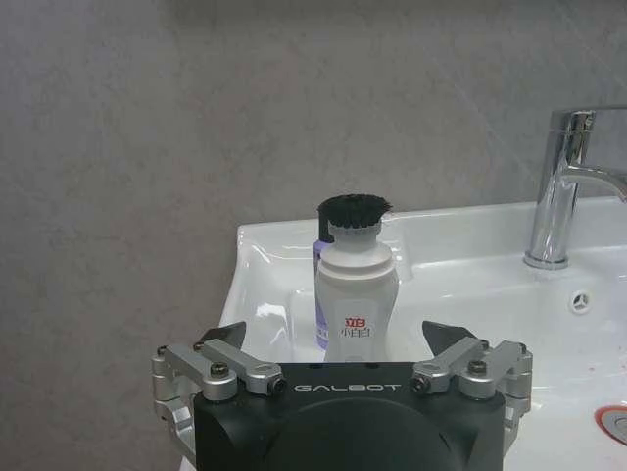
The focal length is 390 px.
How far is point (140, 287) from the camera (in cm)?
51.6
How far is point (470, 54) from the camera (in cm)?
48.2
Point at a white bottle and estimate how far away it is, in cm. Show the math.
Position in the image: (355, 307)
Edge pixels: (315, 278), (398, 278)
Size in pixels = 398 − 315 = 83 px
True size ≈ 4.1 cm
Depth = focal length × true size / size in pixels = 390 × 4.1 / 83 = 19.3 cm
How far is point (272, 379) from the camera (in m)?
0.127
